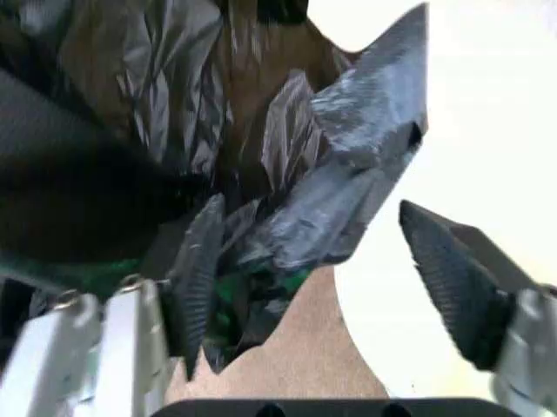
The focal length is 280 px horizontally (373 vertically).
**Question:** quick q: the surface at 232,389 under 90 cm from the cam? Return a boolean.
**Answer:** True

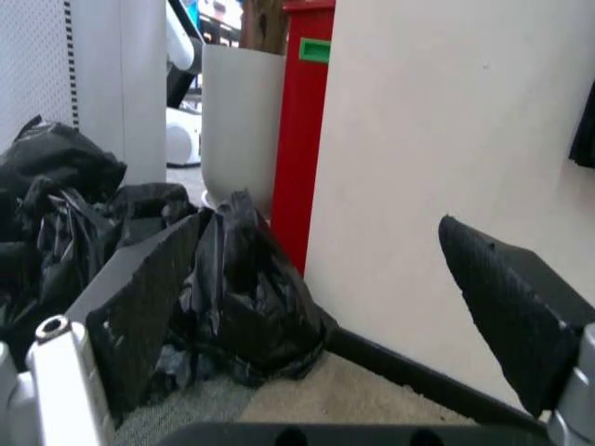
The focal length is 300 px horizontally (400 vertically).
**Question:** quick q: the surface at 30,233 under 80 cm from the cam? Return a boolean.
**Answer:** True

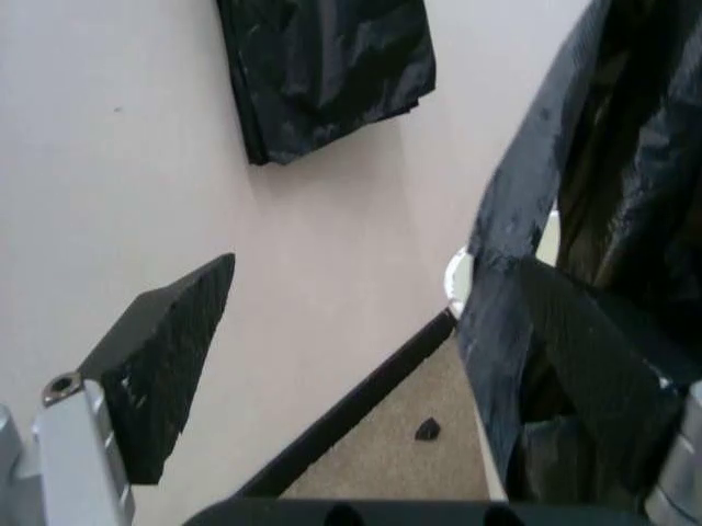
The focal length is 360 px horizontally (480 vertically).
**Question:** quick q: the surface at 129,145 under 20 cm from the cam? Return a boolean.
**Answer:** False

